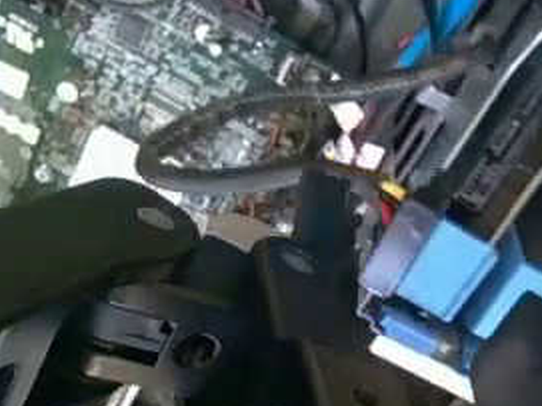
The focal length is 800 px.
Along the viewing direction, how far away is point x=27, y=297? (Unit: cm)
8.7cm
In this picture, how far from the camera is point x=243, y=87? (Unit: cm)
34.5cm
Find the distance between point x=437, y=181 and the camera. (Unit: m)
0.216m
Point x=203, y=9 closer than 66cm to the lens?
yes
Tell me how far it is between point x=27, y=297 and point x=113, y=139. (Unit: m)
0.277m
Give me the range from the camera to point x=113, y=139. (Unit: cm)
35.9cm
